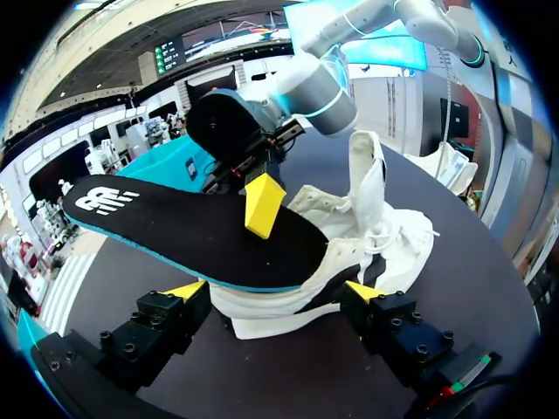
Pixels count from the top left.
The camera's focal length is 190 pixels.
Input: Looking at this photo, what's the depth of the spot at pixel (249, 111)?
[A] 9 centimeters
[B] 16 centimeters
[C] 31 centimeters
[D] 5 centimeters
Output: B
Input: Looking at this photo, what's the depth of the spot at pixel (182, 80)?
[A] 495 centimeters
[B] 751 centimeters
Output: A
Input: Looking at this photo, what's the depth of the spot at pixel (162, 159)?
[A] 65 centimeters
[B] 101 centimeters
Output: A
